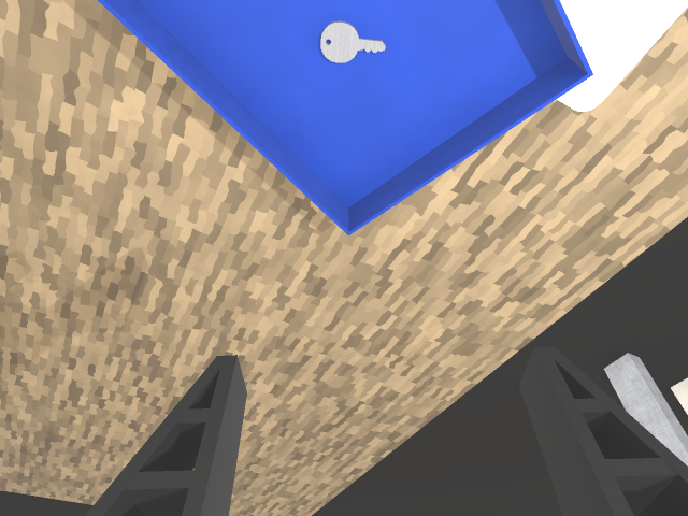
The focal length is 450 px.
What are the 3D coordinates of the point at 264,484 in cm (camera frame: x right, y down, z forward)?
(-14.9, 42.7, 85.2)

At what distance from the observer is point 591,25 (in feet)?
1.085

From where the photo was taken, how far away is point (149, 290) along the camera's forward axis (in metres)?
0.507

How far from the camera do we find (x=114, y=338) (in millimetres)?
561

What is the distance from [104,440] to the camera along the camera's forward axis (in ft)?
2.400

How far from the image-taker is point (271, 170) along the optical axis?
407 millimetres

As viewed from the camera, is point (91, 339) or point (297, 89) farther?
point (91, 339)

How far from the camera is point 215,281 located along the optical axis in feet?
1.635

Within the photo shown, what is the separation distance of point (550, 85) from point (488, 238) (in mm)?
167

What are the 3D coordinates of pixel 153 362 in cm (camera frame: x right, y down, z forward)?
(-25.2, 13.8, 59.6)

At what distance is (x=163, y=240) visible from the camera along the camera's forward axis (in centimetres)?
45.9

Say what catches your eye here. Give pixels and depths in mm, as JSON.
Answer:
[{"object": "key", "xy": [345, 42], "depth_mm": 330}, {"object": "tray", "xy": [370, 99], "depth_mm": 362}]

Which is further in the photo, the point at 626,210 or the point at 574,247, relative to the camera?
the point at 574,247

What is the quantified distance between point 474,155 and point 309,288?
0.227m

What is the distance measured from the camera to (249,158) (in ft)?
1.310

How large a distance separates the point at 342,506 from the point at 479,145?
268.3 centimetres

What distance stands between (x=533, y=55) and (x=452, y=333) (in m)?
0.334

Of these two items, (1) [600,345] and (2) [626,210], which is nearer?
(2) [626,210]
